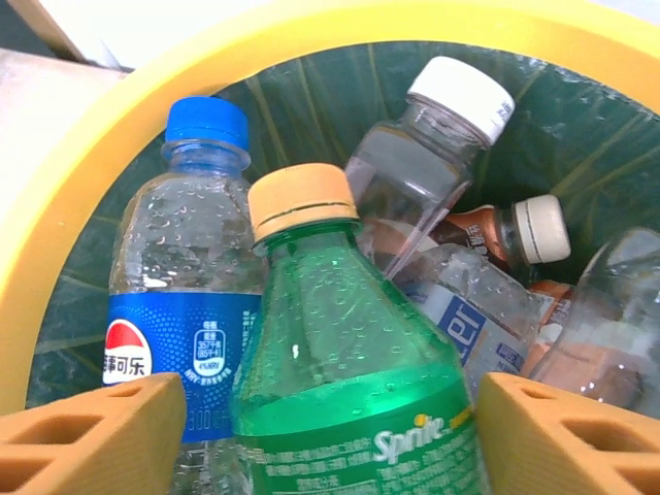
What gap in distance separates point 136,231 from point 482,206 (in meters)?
0.164

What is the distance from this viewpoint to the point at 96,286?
6.03 inches

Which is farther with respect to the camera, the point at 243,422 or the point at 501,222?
the point at 501,222

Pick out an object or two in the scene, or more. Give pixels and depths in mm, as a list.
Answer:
- green Sprite bottle [340,340]: 85 mm

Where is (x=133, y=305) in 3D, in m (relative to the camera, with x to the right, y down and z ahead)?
(-0.056, 0.018, 0.118)

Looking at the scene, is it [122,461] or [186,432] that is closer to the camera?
[122,461]

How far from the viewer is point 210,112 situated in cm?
14.7

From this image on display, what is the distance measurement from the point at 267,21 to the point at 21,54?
670mm

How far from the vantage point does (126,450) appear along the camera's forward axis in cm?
7.0

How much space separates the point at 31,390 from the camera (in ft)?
0.423

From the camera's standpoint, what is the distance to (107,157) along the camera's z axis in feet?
0.484

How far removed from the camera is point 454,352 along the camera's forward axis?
0.299ft

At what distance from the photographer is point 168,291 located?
0.389ft

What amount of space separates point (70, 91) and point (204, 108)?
563mm

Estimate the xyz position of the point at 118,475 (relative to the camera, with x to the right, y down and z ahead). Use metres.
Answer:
(-0.035, 0.039, 0.067)

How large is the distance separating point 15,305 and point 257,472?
0.327 feet

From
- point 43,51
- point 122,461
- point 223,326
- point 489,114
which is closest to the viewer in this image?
point 122,461

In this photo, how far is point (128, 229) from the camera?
12.6cm
